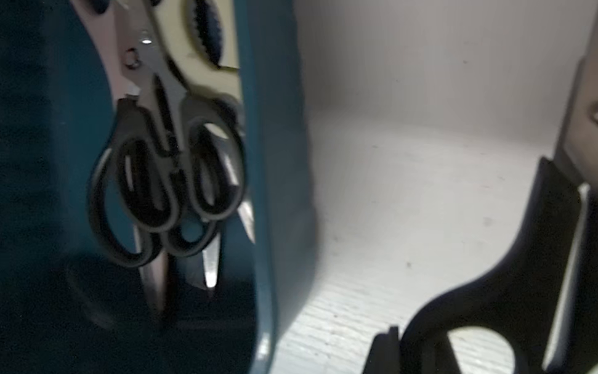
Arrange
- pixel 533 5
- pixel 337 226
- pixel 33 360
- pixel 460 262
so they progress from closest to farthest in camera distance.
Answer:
pixel 533 5
pixel 460 262
pixel 337 226
pixel 33 360

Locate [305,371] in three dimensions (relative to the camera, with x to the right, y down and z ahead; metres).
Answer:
(0.006, 0.079, 0.214)

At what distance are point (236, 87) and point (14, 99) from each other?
114 mm

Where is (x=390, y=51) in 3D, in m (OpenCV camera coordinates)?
(0.040, -0.056, 0.174)

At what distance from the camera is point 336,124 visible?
0.620 ft

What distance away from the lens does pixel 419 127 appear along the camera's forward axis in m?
0.173

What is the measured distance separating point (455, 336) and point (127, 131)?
165mm

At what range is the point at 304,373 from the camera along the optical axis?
0.214 meters

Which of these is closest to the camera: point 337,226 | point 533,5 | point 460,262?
point 533,5

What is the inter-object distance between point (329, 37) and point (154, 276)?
0.440ft

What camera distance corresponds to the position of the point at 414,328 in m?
0.090

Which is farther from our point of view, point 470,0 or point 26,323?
point 26,323

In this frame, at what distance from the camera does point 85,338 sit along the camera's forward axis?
0.242 meters

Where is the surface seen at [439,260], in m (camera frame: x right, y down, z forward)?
(0.062, 0.030, 0.178)

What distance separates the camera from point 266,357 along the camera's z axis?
0.143m

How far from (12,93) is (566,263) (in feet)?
0.806

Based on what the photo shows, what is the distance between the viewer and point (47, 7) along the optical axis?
0.238 m

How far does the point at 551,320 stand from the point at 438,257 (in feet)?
0.329

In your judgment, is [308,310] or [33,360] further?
[33,360]

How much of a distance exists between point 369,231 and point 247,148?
7.5 cm

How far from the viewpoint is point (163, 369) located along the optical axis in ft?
0.702

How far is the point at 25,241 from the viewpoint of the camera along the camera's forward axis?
242 mm
